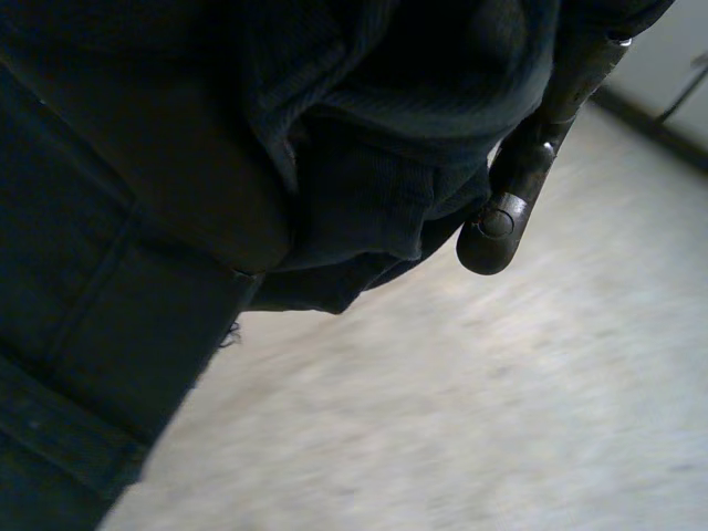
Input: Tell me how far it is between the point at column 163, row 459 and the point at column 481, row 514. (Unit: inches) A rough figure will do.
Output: Approx. 15 inches
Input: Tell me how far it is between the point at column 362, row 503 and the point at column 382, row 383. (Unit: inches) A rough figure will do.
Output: Approx. 6 inches
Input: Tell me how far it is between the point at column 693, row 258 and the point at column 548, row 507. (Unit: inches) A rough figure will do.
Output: Approx. 25 inches
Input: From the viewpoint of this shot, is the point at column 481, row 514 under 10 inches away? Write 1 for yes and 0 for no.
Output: 0
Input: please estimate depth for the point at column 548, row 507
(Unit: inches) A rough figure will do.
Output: Approx. 21 inches
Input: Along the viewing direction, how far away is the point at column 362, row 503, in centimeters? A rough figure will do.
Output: Approx. 49 centimeters
